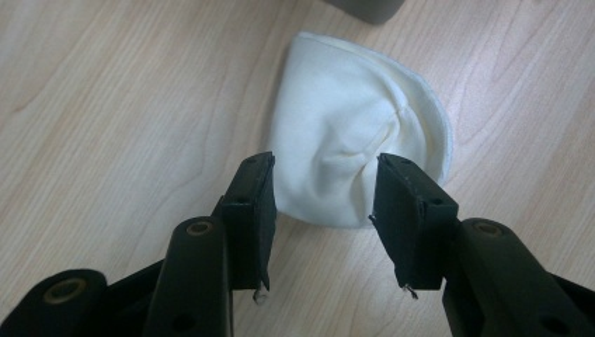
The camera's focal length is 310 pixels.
Question: Not the pixel distance, the real one: how far is point (66,94) from point (504,233) in centimeters? Tell me briefly.
Answer: Measured in 3D, the distance from point (66,94) to point (504,233) is 21.3 centimeters.

Question: How far away from the viewer does point (66,94) sit in centimeters? Tell me briefly.
Answer: In this image, the depth of point (66,94) is roughly 17.1 centimeters.

Question: Compute the depth difference, point (164,223) minus point (504,233). Answer in centimeters. Tell me briefly.
Answer: Point (164,223) sits deeper in the scene than point (504,233), by 10.1 centimeters.

